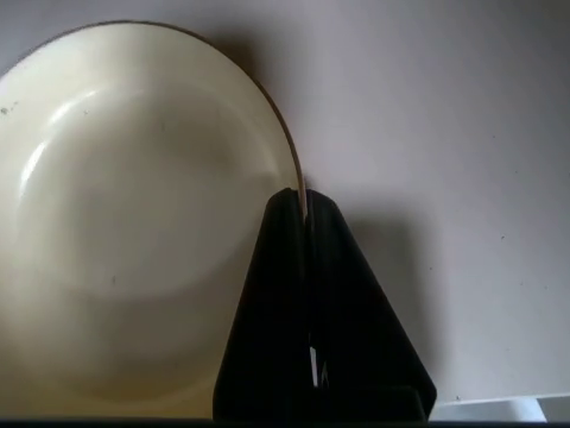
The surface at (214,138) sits 17 centimeters from the camera.
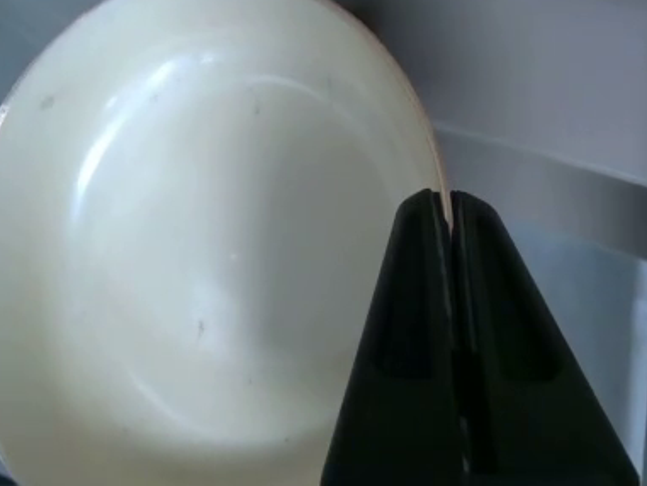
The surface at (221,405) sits 19 centimeters from the camera.
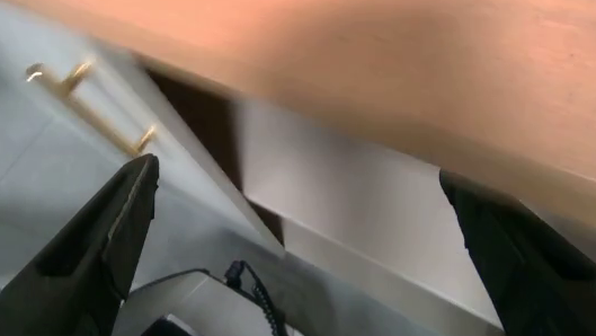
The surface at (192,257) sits 95 centimeters from the camera.
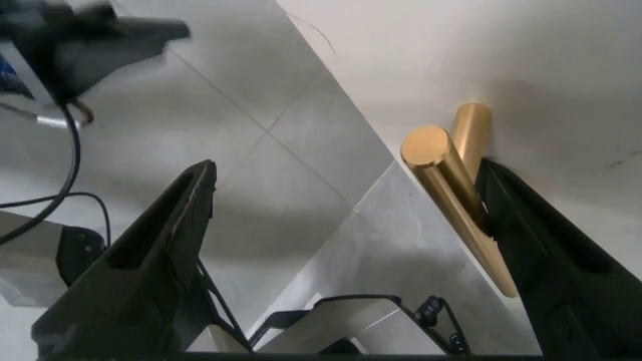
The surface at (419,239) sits 82 centimeters from the camera.
